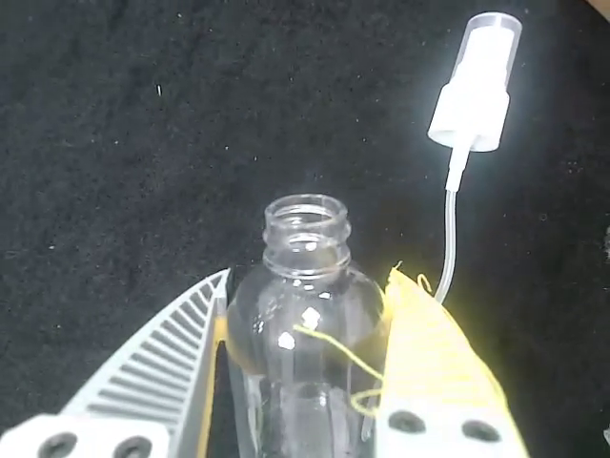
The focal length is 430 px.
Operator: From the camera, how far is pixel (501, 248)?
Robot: 16.1 centimeters.
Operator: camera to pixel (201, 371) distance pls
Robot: 9.4 centimeters.
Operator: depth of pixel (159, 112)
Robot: 16.5 centimeters.
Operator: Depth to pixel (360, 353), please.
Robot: 10.6 centimeters.
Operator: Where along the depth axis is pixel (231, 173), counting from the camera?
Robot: 16.5 centimeters.
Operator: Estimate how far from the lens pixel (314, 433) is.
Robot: 10.8 centimeters.
